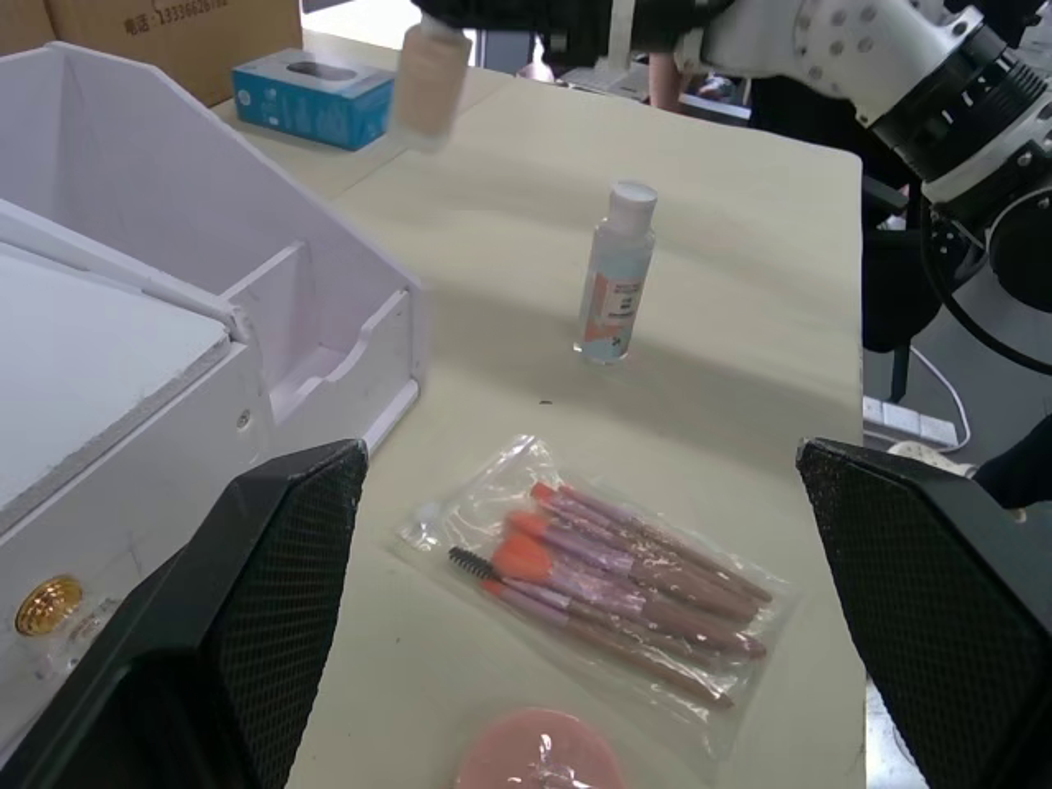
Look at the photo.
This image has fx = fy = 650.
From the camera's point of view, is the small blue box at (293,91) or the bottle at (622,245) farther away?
The small blue box, it's more distant.
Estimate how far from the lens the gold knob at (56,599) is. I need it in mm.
It's 152 mm away.
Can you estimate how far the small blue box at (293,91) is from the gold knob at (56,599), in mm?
Best guess: 500 mm.
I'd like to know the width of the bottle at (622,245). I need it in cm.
roughly 3 cm
